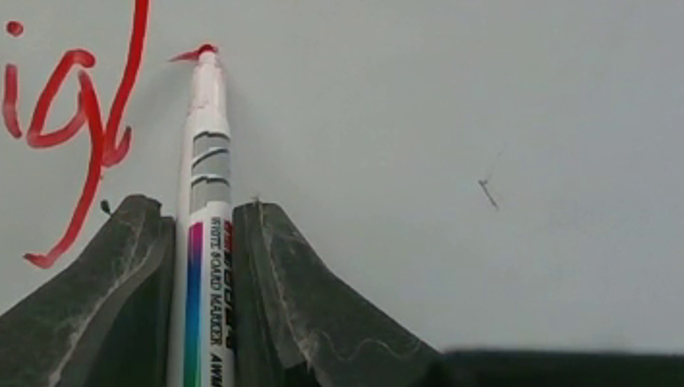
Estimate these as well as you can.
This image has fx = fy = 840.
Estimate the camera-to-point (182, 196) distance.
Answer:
~0.145 metres
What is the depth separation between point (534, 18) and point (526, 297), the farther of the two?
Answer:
~0.040 metres
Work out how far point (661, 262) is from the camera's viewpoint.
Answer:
~0.261 metres
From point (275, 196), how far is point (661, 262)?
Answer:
~0.118 metres
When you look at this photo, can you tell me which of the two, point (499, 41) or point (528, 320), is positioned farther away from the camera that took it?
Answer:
point (528, 320)
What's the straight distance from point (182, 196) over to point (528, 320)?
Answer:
~0.145 metres
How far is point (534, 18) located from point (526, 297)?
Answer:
~0.084 metres
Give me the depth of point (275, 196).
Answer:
~0.221 metres
